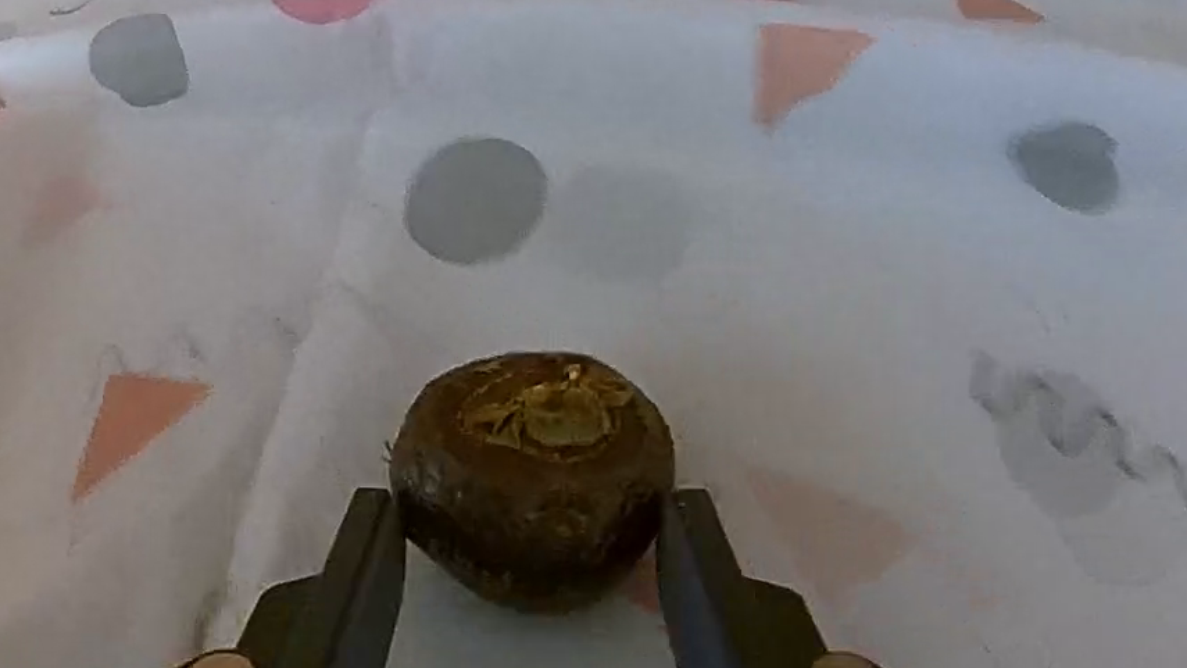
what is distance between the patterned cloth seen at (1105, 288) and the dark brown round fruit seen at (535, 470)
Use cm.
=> 13.4 cm or so.
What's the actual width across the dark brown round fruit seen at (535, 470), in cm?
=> I'd put it at 4.0 cm.
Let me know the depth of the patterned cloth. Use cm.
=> Close to 15.6 cm.
